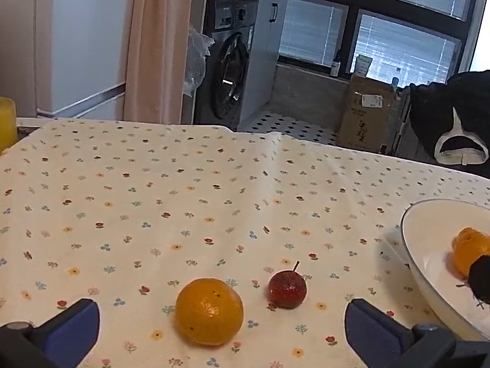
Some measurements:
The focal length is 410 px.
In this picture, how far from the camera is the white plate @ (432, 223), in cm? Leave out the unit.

34.1

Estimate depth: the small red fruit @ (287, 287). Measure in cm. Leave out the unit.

26.3

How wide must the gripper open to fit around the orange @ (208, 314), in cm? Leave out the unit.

3.9

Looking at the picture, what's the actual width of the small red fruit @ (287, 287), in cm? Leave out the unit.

2.6

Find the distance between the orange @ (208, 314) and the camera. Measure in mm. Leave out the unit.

220

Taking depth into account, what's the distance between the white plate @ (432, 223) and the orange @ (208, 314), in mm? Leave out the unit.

239

